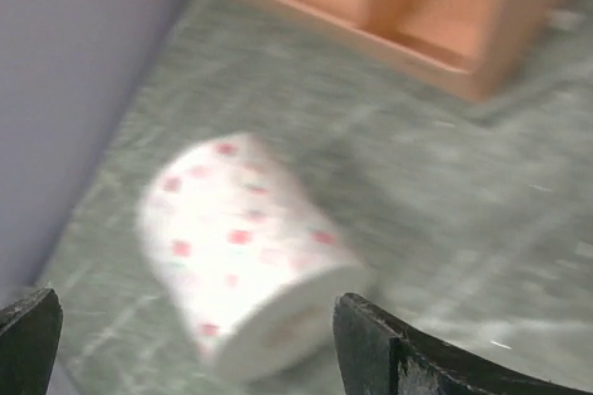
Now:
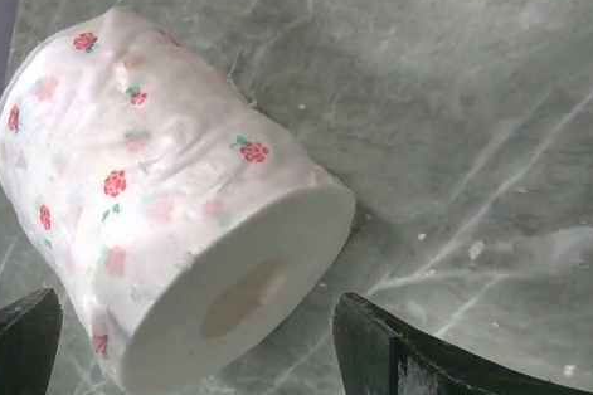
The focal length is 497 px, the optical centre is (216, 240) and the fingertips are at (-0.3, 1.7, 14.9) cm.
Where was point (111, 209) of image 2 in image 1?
[234, 251]
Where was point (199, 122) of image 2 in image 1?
[295, 213]
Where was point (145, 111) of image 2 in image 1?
[264, 200]
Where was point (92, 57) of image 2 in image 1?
[233, 160]
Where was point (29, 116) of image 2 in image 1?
[185, 186]
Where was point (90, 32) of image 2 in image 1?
[230, 144]
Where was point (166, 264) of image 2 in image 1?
[263, 288]
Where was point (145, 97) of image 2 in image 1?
[265, 191]
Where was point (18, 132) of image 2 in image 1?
[174, 193]
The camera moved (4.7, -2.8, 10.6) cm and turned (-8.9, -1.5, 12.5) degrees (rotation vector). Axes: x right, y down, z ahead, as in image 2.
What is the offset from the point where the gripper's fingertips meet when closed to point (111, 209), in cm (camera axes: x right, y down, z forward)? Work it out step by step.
Same point in image 1: (234, 251)
Lens distortion: small
Corrected for the turn = (234, 251) rotated by (8.9, 1.5, -12.5) degrees = (241, 168)
Parallax in x = 241 - 111 = 130 px
Pixels from centre = 241 - 216 = 25 px
Depth = (focal length * move right - pixels from centre * move ahead) / parallax = (497 * 4.7 - 25 * 10.6) / 130 = (2335.9 - 265) / 130 = 2070.9 / 130 = 15.9 cm
Right of the camera = (x - centre x) * depth / focal length = (111 - 216) * 15.9 / 497 = -3.4 cm
Down from the camera = (y - centre y) * depth / focal length = (209 - 240) * 15.9 / 497 = -1.0 cm
Offset = (right, down, depth) - fingertips = (-3.4, -1.0, 15.9) - (-0.3, 1.7, 14.9) = (-3.1, -2.7, 1.0) cm
Would the fingertips close on that exact spot? no
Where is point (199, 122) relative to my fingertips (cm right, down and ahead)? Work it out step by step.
Same point in image 1: (295, 213)
Lens distortion: small
Corrected for the turn = (295, 213) rotated by (8.9, 1.5, -12.5) degrees = (294, 116)
Parallax in x = 294 - 199 = 95 px
Pixels from centre = 294 - 216 = 78 px
Depth = (focal length * move right - pixels from centre * move ahead) / parallax = (497 * 4.7 - 78 * 10.6) / 95 = (2335.9 - 826.8) / 95 = 1509.1 / 95 = 15.9 cm
Right of the camera = (x - centre x) * depth / focal length = (199 - 216) * 15.9 / 497 = -0.5 cm
Down from the camera = (y - centre y) * depth / focal length = (122 - 240) * 15.9 / 497 = -3.8 cm
Offset = (right, down, depth) - fingertips = (-0.5, -3.8, 15.9) - (-0.3, 1.7, 14.9) = (-0.2, -5.5, 1.0) cm
Would the fingertips close on that exact spot? no
